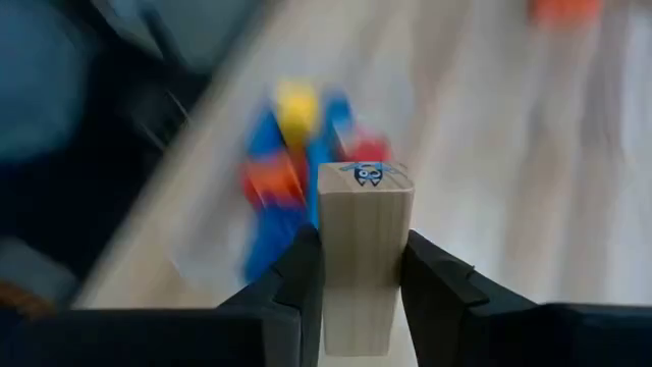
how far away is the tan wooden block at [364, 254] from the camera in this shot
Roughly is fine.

~9 centimetres

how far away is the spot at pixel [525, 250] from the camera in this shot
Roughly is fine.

~27 centimetres

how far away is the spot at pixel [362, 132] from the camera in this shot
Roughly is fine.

~33 centimetres

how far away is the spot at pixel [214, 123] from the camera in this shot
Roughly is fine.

~34 centimetres

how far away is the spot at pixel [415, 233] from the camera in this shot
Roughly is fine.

~10 centimetres

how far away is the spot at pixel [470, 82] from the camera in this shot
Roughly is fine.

~34 centimetres

